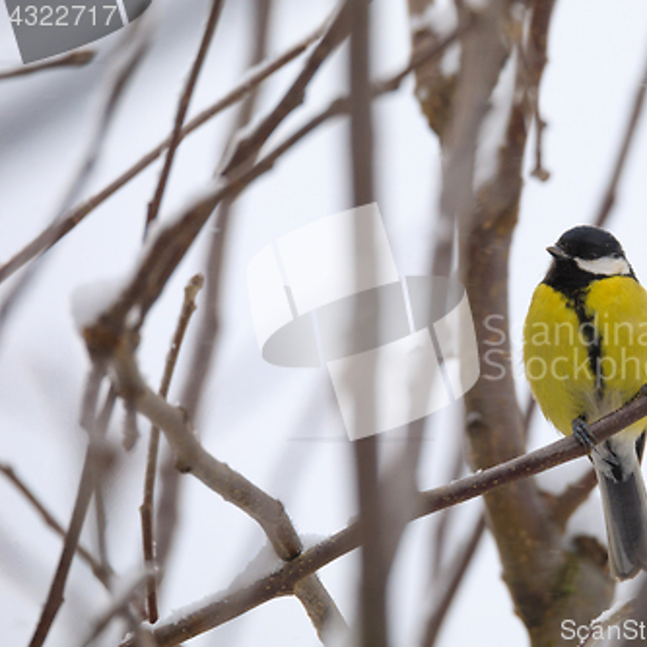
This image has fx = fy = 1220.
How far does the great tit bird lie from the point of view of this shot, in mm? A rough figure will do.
445 mm
